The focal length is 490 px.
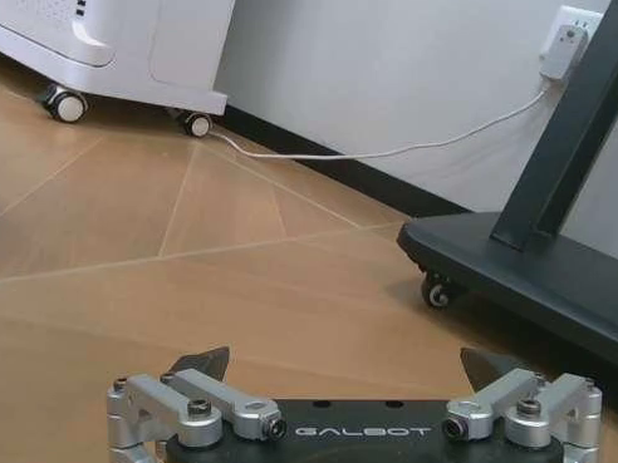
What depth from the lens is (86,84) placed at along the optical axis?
0.78 meters

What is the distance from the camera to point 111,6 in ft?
2.50

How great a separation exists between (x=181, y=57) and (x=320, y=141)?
34.8cm

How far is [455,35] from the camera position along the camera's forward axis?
3.018 ft

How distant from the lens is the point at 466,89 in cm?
91.4

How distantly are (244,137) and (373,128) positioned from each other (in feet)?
1.14

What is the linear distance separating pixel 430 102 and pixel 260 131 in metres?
0.42

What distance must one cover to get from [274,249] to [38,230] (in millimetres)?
246

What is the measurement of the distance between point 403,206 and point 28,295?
0.76 m

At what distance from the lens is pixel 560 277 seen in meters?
0.52

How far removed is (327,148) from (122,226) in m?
0.66

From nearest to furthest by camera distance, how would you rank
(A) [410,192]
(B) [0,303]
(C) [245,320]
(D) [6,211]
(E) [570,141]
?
(B) [0,303], (C) [245,320], (D) [6,211], (E) [570,141], (A) [410,192]

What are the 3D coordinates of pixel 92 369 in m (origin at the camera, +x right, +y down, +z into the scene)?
(-0.130, 0.083, 0.295)

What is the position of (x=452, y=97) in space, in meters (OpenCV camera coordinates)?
(0.272, -0.254, 0.929)

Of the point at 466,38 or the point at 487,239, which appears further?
the point at 466,38

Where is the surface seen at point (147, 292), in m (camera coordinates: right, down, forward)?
(-0.130, 0.050, 0.399)

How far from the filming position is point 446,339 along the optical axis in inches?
19.46

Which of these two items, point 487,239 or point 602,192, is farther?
point 602,192

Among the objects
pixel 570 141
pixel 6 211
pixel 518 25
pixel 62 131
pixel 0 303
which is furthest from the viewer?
pixel 518 25

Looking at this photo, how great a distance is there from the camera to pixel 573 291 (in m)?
0.48

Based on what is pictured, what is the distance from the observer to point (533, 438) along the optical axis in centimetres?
11.9

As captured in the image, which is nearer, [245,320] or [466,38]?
[245,320]

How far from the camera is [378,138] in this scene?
102.4 cm
